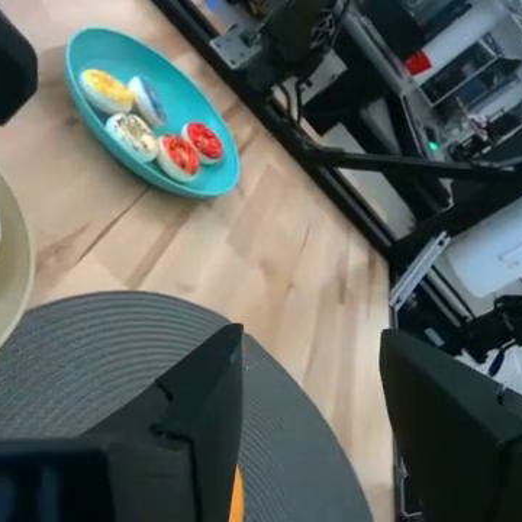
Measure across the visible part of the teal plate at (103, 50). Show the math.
Physical span ≈ 19.4 cm
Edges: (72, 38), (225, 191)
Span in pixels = sqrt((225 - 72)^2 + (191 - 38)^2) = 216 px
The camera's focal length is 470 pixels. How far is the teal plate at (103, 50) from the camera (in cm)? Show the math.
Distance = focal length * physical span / span in pixels = 470 * 19.4 / 216 = 42.2 cm
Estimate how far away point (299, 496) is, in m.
0.364
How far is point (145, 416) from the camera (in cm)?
6.3
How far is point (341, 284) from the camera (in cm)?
62.7
